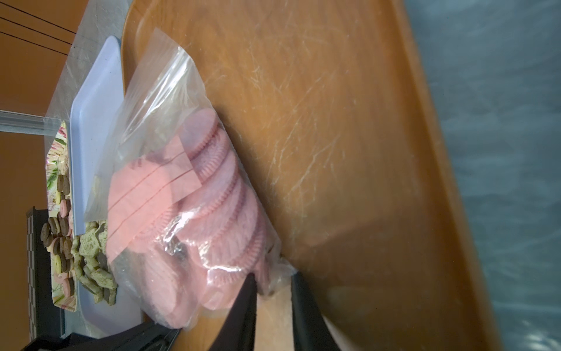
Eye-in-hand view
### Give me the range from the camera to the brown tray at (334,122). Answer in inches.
3.4 inches

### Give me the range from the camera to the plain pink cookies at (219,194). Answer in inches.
3.6 inches

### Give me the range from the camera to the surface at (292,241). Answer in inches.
3.9 inches

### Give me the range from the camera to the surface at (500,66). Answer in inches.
2.4 inches

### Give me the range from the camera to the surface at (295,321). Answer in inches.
3.1 inches

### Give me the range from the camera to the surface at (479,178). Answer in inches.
2.5 inches

